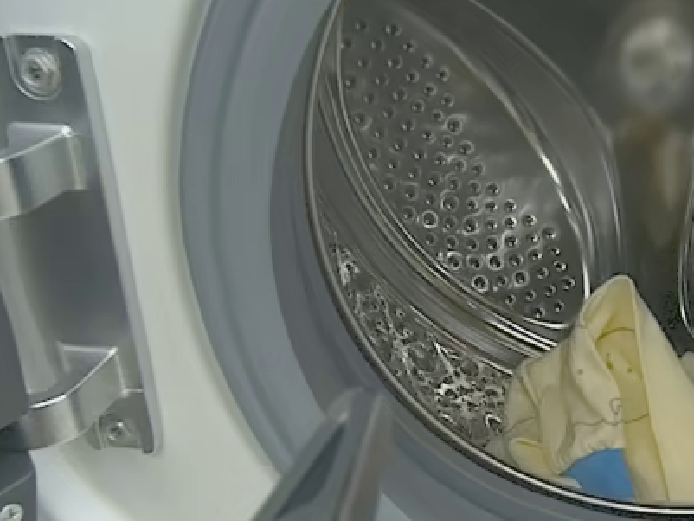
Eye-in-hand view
How far does the spot at pixel x=634, y=480 lie from the point of view of this shot? 391 millimeters
Let me know the depth of the spot at pixel x=262, y=300. 271 millimeters
Using depth, how far is the spot at pixel x=262, y=300 from the spot at pixel x=634, y=480? 221 millimeters
How far away from the viewer does the spot at pixel x=127, y=476 sit? 314 millimeters
Can you tell me whether the spot at pixel x=295, y=307 or the spot at pixel x=38, y=54 is closer to the camera? The spot at pixel x=38, y=54
Need to know the nearer one: the spot at pixel x=6, y=338 or the spot at pixel x=286, y=21. The spot at pixel x=286, y=21
Straight-line distance, the spot at pixel x=127, y=476 to the spot at pixel x=295, y=307? 87 millimeters
